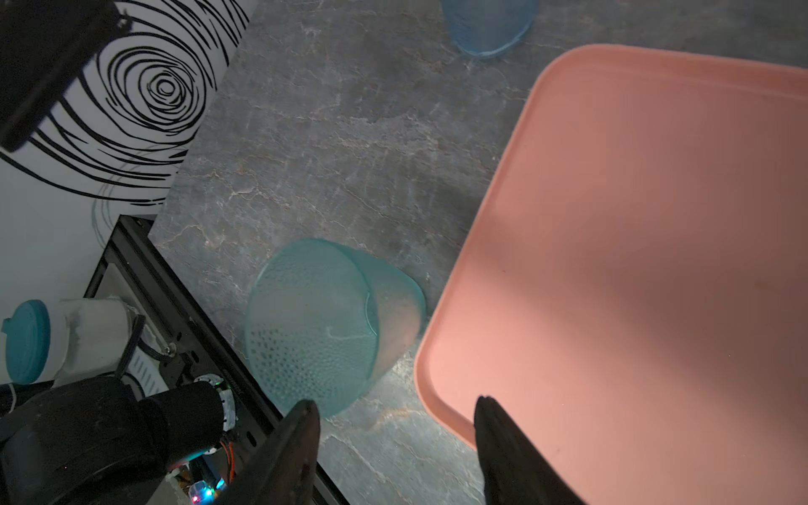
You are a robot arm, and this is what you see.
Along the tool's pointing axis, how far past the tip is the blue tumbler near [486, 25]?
0.184 meters.
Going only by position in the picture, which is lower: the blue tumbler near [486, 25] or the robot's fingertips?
The robot's fingertips.
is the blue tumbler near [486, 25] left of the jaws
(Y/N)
N
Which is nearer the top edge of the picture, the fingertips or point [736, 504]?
The fingertips.
